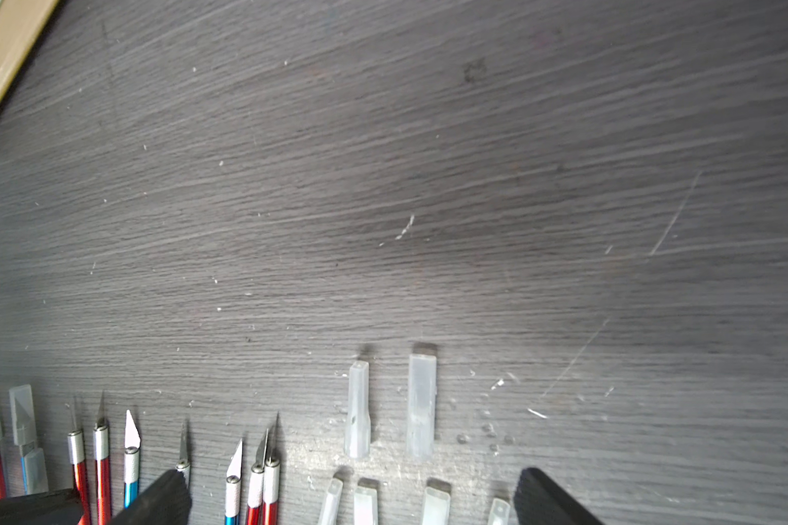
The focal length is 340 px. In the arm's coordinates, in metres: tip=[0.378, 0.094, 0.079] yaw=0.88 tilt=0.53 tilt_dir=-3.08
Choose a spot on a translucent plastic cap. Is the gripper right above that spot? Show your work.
Translucent plastic cap: at (357, 420)
Going straight down, the gripper lands at: (412, 402)
Gap right in the picture ≈ -0.026 m
Gap up in the picture ≈ -0.011 m
Picture right, in the arm's axes = (cos(yaw), sin(yaw)) = (cos(0.88), sin(0.88)) = (0.637, 0.771)
Picture up, in the arm's axes = (-sin(yaw), cos(yaw)) = (-0.771, 0.637)
Move = gap right * picture right + gap up * picture up = -0.026 * (0.637, 0.771) + (-0.011) * (-0.771, 0.637) = (-0.008, -0.027) m
Target = tip + move = (0.378, 0.094) + (-0.008, -0.027) = (0.370, 0.067) m
Length of the move = sqrt((-0.008)^2 + (-0.027)^2) = 0.028 m
Lined up (within 0.02 m)? 0.028 >= 0.02, so no
